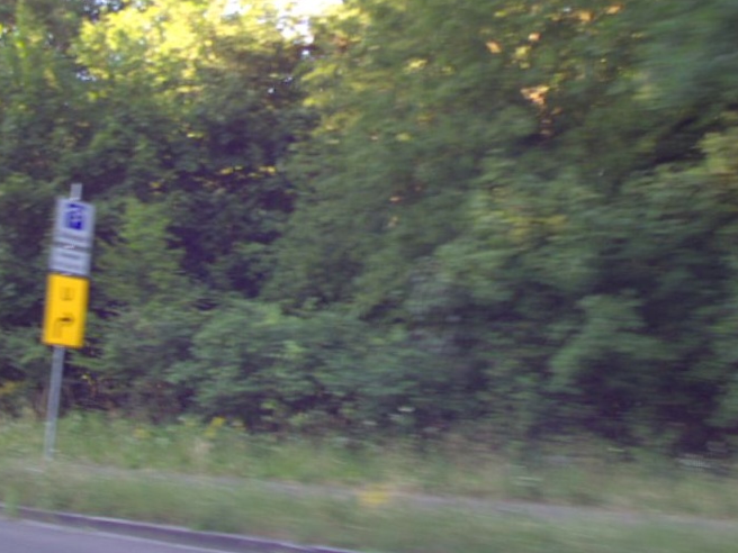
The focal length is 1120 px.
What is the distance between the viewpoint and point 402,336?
17622 millimetres

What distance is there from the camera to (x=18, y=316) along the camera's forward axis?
74.1 ft

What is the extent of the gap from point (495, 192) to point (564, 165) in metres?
1.61

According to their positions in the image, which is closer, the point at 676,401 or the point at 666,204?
the point at 676,401

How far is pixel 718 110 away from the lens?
1941 centimetres

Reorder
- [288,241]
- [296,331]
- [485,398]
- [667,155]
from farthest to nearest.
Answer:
[288,241]
[667,155]
[296,331]
[485,398]

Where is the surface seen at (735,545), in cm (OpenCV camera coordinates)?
(265, 194, 863)

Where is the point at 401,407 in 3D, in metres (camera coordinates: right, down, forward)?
(0.43, 1.86, 16.58)

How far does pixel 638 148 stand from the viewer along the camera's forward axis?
17877 millimetres

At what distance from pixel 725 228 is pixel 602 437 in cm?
346

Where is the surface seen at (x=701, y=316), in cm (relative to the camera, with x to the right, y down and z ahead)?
(448, 55, 1620)

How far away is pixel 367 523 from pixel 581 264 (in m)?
5.51

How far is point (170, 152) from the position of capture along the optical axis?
25.5 metres

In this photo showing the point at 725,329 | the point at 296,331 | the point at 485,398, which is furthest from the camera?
the point at 296,331

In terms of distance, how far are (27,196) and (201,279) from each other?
14.2 ft

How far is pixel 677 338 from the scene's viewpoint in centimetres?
1652

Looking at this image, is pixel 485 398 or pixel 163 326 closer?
pixel 485 398

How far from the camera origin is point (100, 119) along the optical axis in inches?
973

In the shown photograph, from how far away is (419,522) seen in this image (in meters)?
9.81

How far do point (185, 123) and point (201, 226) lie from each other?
2.70m

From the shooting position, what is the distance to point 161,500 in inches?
466

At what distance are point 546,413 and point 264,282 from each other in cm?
1138

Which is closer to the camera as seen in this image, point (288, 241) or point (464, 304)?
point (464, 304)
